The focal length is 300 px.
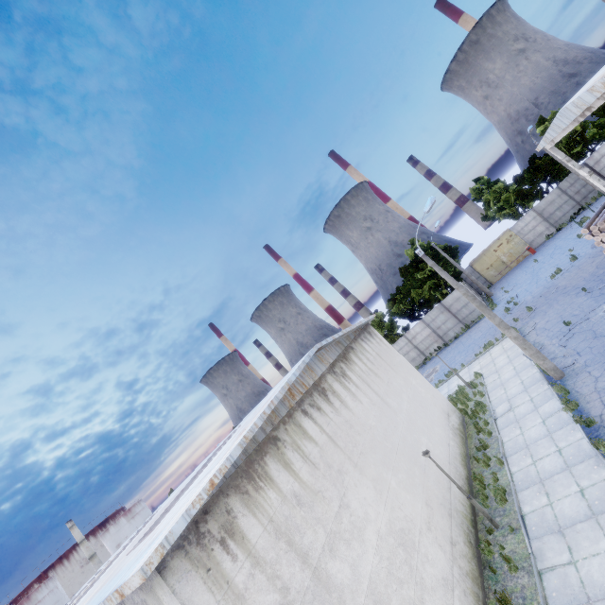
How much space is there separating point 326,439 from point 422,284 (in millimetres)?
32000

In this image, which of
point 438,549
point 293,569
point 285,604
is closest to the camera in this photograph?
point 285,604

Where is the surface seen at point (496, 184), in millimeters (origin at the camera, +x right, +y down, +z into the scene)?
(27333, -16559, 42562)

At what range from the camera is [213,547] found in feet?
19.0

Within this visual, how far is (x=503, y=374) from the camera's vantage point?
18641mm

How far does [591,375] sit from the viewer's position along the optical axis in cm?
1285

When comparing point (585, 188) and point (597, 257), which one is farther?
point (585, 188)

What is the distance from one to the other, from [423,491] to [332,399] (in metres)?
4.54

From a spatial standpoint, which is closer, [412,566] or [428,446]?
[412,566]

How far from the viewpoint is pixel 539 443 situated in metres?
12.1

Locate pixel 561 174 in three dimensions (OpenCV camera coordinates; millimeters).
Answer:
(30506, -15058, 35562)

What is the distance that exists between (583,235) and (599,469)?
83.4 ft

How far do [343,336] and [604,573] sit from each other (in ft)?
35.6

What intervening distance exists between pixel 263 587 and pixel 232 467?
7.43ft

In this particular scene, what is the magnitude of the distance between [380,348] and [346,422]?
7.69m

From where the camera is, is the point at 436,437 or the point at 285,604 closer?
the point at 285,604

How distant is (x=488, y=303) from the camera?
3319 cm

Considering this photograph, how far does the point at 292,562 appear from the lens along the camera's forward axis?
21.2ft

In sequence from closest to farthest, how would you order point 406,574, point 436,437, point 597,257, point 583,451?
point 406,574 → point 583,451 → point 436,437 → point 597,257

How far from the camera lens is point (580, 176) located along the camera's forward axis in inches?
1260

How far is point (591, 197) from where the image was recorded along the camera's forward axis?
107 ft

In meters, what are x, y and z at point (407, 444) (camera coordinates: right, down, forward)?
(4.32, 5.83, 12.39)

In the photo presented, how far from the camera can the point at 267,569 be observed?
6105 millimetres
